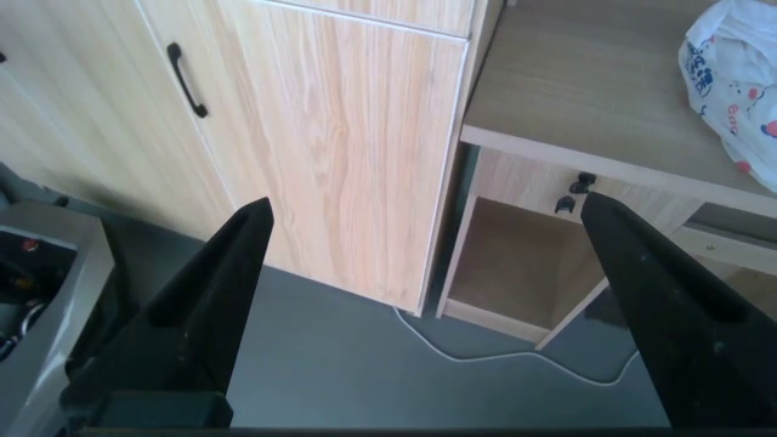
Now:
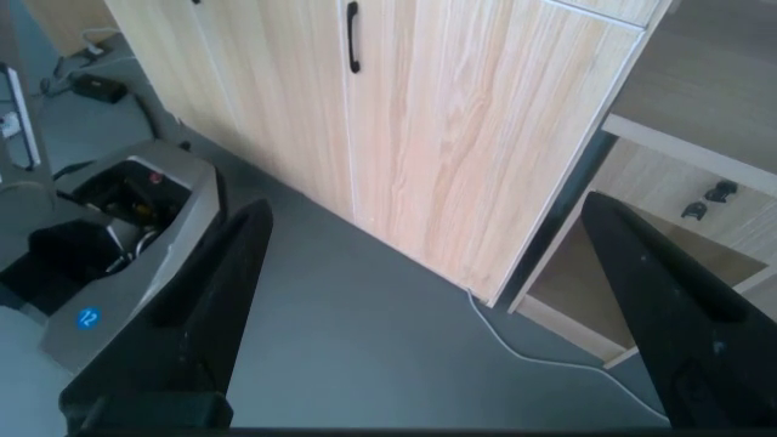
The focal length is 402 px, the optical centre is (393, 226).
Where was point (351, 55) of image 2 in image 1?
[191, 100]
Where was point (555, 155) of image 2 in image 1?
[426, 171]
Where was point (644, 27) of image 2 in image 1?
[466, 37]
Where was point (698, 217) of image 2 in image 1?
[570, 210]
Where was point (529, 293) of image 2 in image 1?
[450, 296]
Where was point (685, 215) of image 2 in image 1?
[558, 210]
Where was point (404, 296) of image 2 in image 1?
[330, 326]
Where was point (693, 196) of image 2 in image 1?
[561, 191]
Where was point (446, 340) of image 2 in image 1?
[379, 362]
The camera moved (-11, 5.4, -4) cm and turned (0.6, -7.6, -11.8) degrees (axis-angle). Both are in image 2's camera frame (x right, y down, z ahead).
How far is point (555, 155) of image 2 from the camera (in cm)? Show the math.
Same point in image 1: (426, 171)
Lens distortion: small
With the camera's turn undone = (426, 171) rotated by (-0.6, 7.6, 11.8) degrees = (491, 188)
Parallax in x = 491 − 555 = -64 px
Pixels from centre = 491 − 393 = 98 px
Depth = (focal length × move right − pixels from centre × move ahead) / parallax = (402 × (-11) − 98 × (-4)) / (-64) = (-4422 − (-392)) / (-64) = -4030 / (-64) = 63.0 cm
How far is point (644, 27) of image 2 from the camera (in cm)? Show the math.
Same point in image 1: (466, 37)
Lens distortion: small
With the camera's turn undone = (466, 37) rotated by (-0.6, 7.6, 11.8) degrees = (561, 60)
Parallax in x = 561 − 644 = -83 px
Pixels from centre = 561 − 393 = 168 px
Depth = (focal length × move right − pixels from centre × move ahead) / parallax = (402 × (-11) − 168 × (-4)) / (-83) = (-4422 − (-672)) / (-83) = -3750 / (-83) = 45.2 cm
